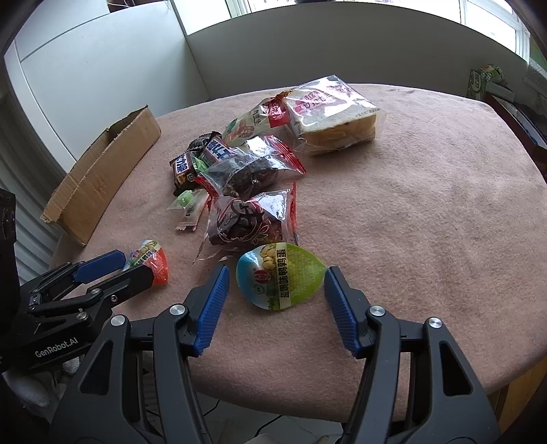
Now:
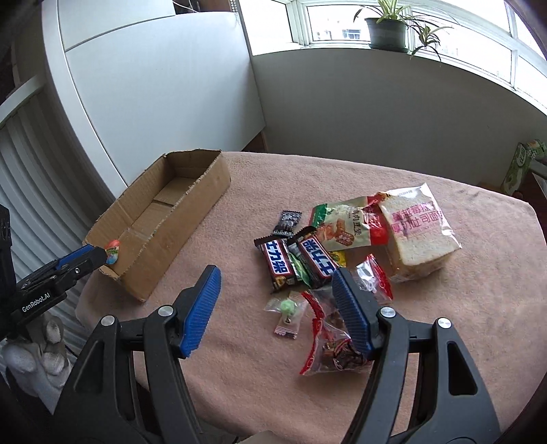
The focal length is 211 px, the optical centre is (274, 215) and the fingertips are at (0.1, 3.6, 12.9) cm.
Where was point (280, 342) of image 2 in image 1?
[181, 238]
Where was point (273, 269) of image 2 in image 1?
[176, 171]
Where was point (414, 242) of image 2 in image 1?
[319, 114]
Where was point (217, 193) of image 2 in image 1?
[147, 143]
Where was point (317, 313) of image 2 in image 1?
[211, 195]
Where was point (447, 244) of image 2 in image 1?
[361, 109]
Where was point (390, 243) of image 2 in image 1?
[292, 121]
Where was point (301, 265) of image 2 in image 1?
[202, 163]
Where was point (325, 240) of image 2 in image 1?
[230, 141]
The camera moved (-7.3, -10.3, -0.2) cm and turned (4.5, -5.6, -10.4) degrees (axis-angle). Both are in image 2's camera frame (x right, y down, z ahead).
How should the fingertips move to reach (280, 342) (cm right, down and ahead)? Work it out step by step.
In image 1: (181, 238)
Lens distortion: too large to triangulate
Estimated depth ≈ 17.7 cm
Right of the camera ≈ 0.6 cm
Down from the camera ≈ 12.3 cm
From the fingertips = (right, down, depth) − fingertips = (0.6, 12.3, 17.7) − (0.1, 3.6, 12.9) = (0.5, 8.7, 4.8) cm
Would closing now pinch that exact spot? no
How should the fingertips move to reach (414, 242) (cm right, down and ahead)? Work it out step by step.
In image 1: (319, 114)
Lens distortion: too large to triangulate
Estimated depth ≈ 19.1 cm
Right of the camera ≈ 15.2 cm
Down from the camera ≈ 2.9 cm
From the fingertips = (right, down, depth) − fingertips = (15.2, 2.9, 19.1) − (0.1, 3.6, 12.9) = (15.1, -0.7, 6.2) cm
Would closing now pinch that exact spot? no
